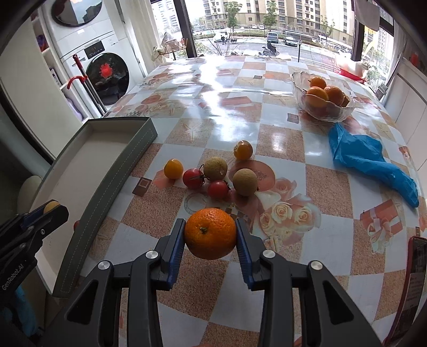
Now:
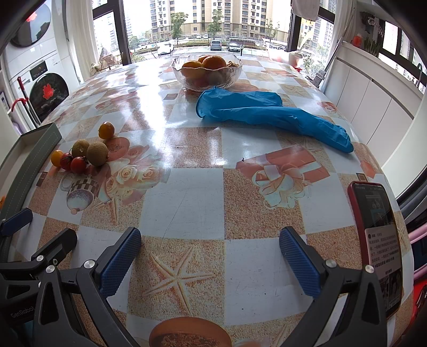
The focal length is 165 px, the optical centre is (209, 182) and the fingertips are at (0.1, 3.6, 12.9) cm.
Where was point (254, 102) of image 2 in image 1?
[368, 150]
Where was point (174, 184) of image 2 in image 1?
[324, 230]
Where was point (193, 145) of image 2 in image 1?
[332, 191]
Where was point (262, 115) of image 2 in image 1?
[376, 170]
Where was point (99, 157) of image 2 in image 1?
[252, 188]
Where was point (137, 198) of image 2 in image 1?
[297, 240]
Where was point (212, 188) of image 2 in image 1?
[347, 236]
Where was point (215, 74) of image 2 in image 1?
[338, 110]
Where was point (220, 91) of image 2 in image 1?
[346, 134]
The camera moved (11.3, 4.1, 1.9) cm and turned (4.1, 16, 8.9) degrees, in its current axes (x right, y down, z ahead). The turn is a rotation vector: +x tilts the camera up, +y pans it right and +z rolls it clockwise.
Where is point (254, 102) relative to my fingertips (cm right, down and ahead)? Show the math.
Match in image 1: (368, 150)
Lens distortion: too large to triangulate
Estimated depth ≈ 19.4 cm
Right of the camera ≈ 6.1 cm
Down from the camera ≈ -10.7 cm
From the fingertips = (right, down, depth) − fingertips = (6.1, -10.7, 19.4) − (0.1, 3.6, 12.9) = (6.0, -14.3, 6.5) cm
Is that point where the fingertips would close? no
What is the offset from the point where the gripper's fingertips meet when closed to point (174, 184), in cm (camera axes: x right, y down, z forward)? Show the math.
Match in image 1: (324, 230)
Lens distortion: too large to triangulate
Estimated depth ≈ 13.8 cm
Right of the camera = (x − centre x) × depth ÷ focal length = (174 − 209) × 13.8 ÷ 165 = -2.9 cm
Down from the camera = (y − centre y) × depth ÷ focal length = (184 − 182) × 13.8 ÷ 165 = 0.2 cm
From the fingertips = (right, down, depth) − fingertips = (-2.9, 0.2, 13.8) − (0.1, 3.6, 12.9) = (-3.0, -3.4, 0.9) cm
Is that point where the fingertips would close? no
